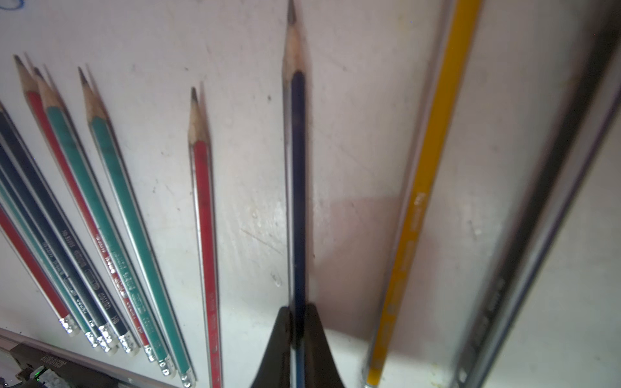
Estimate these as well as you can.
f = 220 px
Quick check: how far is the bare-tipped dark-blue pencil at (x=298, y=168) from the surface at (x=132, y=146)? A rough figure will do.
Answer: About 8 cm.
am i right that the bare-tipped dark-blue pencil at (x=298, y=168) is further from camera than the surface at (x=132, y=146)
Answer: No.
What is the distance between the camera and the surface at (x=154, y=239)? A rough figure will do.
Answer: About 12 cm.
How far into the scene is the surface at (x=500, y=86), counting from the camera? A rough figure will do.
Answer: About 5 cm.
For this image, is the surface at (x=282, y=222) less than 20 cm away from the camera?
Answer: Yes.
From where this photo was taken, how far away is the surface at (x=209, y=280)? A rough figure will do.
Answer: About 11 cm.
